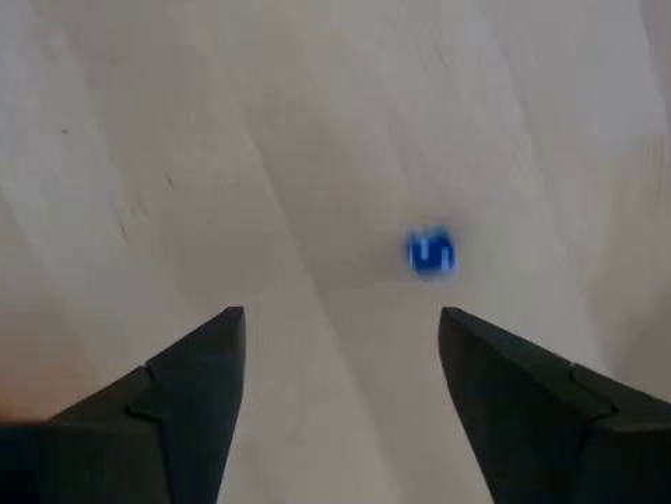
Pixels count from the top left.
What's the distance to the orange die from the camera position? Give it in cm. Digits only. no orange die visible
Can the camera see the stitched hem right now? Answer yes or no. no
what depth is the tiny blue die at
Give it in cm. Digits only. 16.6
need distance the surface at [255, 452] to the surface at [436, 79]
Give it in cm. Digits only. 15.7
